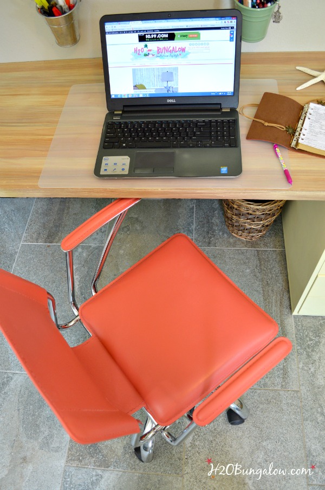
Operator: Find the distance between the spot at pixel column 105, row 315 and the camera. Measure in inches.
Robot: 65.7 in
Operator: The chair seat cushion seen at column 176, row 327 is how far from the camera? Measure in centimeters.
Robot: 164.1 cm
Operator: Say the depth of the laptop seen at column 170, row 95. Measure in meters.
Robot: 1.764 m
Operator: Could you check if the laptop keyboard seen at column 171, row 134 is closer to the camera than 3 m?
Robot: Yes
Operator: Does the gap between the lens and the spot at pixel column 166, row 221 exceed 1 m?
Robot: Yes
